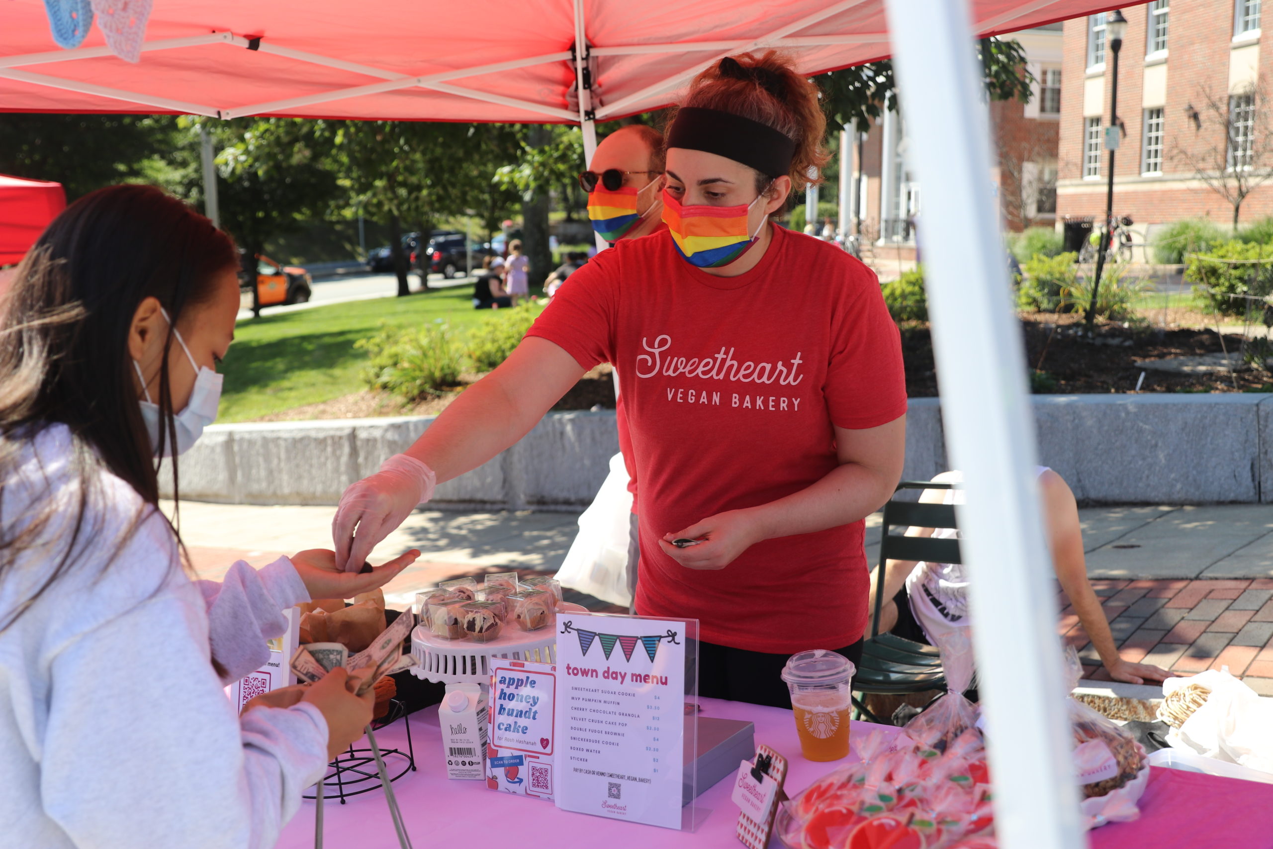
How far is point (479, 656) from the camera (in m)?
1.889
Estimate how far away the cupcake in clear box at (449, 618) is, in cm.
192.4
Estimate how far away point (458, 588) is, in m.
2.051
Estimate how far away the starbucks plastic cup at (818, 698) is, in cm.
180.8
